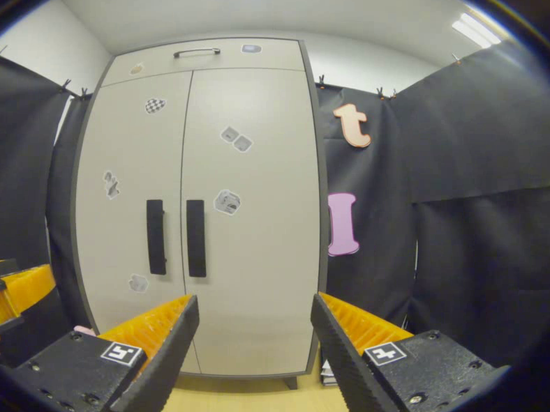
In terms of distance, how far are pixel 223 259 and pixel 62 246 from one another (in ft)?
3.203

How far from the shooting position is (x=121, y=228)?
0.350 m

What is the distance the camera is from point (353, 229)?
99.2cm

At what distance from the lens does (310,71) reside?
1.417 ft

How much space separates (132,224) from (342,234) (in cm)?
84.7

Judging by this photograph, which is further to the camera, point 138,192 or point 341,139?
point 341,139

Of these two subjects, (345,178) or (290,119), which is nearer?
(290,119)

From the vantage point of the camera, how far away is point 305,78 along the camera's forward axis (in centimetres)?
42.7

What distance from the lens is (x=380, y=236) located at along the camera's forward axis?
3.343 ft

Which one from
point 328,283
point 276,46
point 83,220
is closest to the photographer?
point 83,220

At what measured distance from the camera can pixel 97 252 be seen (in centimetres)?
33.7

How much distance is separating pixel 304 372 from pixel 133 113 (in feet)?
2.590

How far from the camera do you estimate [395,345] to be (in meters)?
0.069

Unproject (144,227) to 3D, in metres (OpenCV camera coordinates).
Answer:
(-0.238, 0.044, 0.359)

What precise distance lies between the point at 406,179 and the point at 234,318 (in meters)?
1.132

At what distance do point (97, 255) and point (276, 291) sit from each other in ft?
1.223

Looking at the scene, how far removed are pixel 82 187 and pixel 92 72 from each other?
3.954 ft

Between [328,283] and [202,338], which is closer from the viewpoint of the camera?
[202,338]

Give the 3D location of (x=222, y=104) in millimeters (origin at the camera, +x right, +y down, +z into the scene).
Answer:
(-100, -231, 396)

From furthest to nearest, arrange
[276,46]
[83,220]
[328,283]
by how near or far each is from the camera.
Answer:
[328,283], [276,46], [83,220]

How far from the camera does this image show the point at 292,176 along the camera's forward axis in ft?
1.319

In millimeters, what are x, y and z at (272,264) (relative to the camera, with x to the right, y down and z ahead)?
(-3, 120, 391)

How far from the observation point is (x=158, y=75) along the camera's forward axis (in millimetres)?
382
